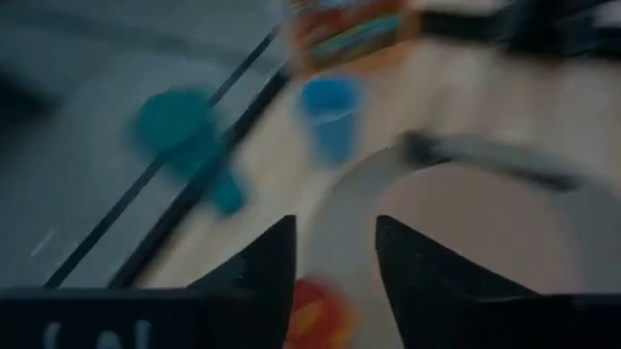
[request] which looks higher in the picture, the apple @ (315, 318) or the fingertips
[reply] the fingertips
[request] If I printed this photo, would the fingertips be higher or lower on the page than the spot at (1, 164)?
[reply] lower
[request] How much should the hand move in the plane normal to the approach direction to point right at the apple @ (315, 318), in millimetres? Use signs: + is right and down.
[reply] [-8, 139]
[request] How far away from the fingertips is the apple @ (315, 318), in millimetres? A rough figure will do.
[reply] 173
